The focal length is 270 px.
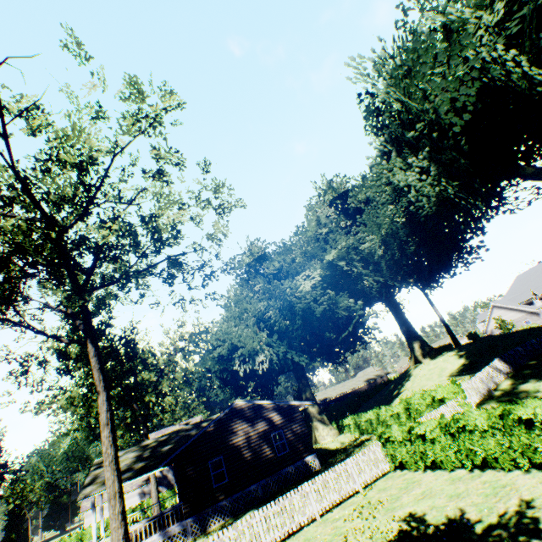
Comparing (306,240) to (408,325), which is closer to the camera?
(306,240)

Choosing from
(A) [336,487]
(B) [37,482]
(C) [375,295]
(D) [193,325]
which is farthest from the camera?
(B) [37,482]

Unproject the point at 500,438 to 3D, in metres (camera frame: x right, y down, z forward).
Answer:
(7.74, 5.65, 9.16)

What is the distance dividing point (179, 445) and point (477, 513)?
1938cm

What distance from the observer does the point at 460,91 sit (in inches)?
402

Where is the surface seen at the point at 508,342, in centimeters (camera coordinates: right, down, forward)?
(2534, 763, 2891)

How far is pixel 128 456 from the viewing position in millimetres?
20672

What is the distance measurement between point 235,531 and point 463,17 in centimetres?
2232

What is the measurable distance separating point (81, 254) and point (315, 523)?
1722cm

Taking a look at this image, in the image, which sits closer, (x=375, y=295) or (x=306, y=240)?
(x=306, y=240)

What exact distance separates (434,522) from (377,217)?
1339 inches

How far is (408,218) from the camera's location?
2830cm

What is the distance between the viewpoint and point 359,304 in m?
28.6

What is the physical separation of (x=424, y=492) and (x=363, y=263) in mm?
30359

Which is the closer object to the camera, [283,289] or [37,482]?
[283,289]

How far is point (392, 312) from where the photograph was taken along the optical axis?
39594 millimetres

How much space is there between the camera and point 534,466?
347 inches

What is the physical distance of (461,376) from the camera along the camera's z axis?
2530 centimetres

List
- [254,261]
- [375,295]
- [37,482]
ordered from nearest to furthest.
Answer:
[254,261], [375,295], [37,482]

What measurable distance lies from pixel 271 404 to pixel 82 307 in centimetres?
1627

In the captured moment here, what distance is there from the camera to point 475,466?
1056 centimetres

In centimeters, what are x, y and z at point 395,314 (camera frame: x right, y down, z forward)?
(1809, 632, 3925)

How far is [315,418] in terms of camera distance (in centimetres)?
3189
